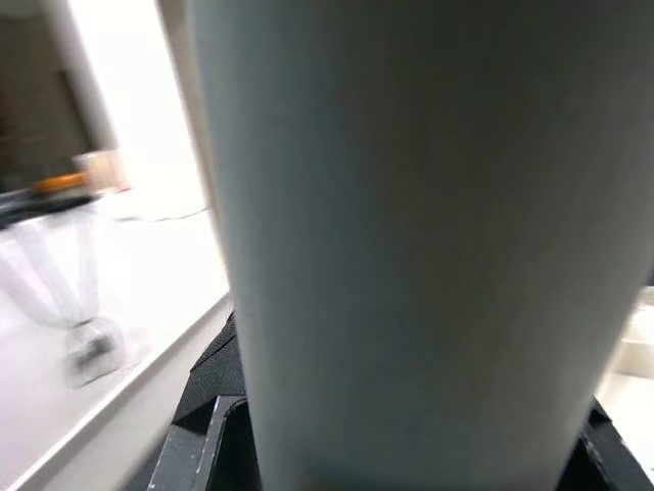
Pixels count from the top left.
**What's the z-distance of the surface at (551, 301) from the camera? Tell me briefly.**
Roughly 1.9 inches from the viewpoint.

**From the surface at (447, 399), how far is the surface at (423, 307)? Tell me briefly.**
They're about 0.6 inches apart.

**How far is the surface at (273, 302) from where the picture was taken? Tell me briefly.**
2.2 inches or so.

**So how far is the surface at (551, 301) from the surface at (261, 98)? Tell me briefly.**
I'd say 1.6 inches.

